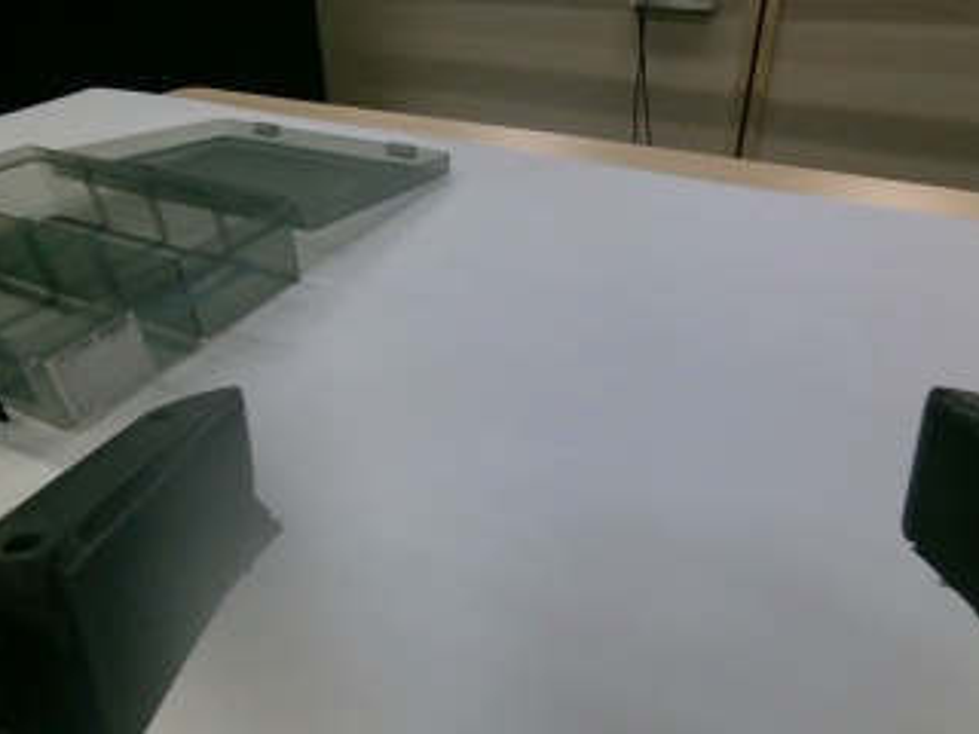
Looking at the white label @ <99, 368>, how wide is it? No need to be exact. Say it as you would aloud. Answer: Three centimetres
